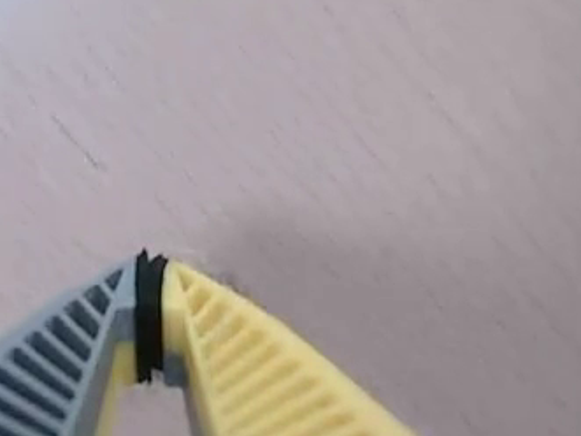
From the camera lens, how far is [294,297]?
0.485 ft

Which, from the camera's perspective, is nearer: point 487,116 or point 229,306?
point 229,306

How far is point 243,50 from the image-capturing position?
0.133m

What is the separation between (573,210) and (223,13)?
69 millimetres

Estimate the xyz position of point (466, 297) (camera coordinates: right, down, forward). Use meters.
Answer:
(0.031, 0.014, 0.149)

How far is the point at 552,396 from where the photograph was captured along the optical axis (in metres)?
0.156

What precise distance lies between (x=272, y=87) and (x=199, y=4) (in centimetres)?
1.9

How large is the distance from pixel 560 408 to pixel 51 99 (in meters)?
0.108

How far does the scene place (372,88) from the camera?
13.6cm

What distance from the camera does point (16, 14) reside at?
0.129 meters

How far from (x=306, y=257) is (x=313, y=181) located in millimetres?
14

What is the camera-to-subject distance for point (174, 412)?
0.154 meters

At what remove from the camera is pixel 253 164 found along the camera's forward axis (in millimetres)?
139

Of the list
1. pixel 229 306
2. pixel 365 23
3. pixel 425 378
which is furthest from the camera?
pixel 425 378

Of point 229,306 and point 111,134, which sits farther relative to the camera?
point 111,134

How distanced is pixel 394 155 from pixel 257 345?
5.0cm

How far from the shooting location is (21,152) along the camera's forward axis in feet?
0.448

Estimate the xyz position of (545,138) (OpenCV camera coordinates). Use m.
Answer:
(0.042, -0.014, 0.140)

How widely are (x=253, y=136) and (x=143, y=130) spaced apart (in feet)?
0.063

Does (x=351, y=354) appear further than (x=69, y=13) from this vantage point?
Yes

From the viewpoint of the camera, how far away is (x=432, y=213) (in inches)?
5.66

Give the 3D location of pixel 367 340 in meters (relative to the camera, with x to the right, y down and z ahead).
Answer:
(0.014, 0.022, 0.151)

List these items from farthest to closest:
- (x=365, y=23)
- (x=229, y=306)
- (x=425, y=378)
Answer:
(x=425, y=378) > (x=365, y=23) > (x=229, y=306)
